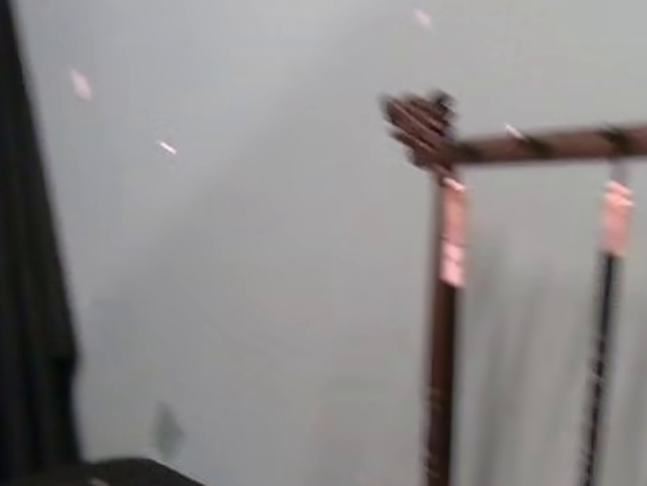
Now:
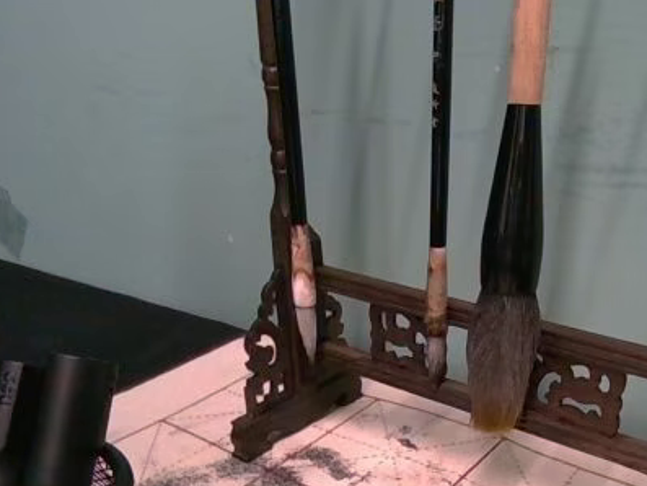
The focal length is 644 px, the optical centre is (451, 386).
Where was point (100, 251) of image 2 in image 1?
[242, 470]
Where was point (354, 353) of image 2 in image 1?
out of view
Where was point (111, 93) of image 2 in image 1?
[277, 346]
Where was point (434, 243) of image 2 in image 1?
out of view
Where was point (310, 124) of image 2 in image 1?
hidden
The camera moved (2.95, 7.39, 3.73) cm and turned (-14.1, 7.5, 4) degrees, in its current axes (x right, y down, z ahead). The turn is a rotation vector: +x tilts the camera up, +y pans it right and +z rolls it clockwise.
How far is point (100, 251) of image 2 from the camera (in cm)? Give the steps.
Same point in image 1: (242, 470)
Lens distortion: small
Without the rotation = (242, 470) rotated by (14.1, -7.5, -4) degrees = (146, 329)
Parallax in y = 329 − 251 = 78 px
Pixels from centre = 329 − 386 = -57 px
Depth = (focal length × move down − pixels from centre × move ahead) ÷ parallax = (644 × 7.39 − (-57) × 3.73) ÷ 78 = (4759.16 − (-212.61)) ÷ 78 = 4971.77 ÷ 78 = 63.7 cm
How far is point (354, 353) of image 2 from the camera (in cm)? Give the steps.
Same point in image 1: out of view, so can't triangulate
Depth by eye ≈ 36.5 cm
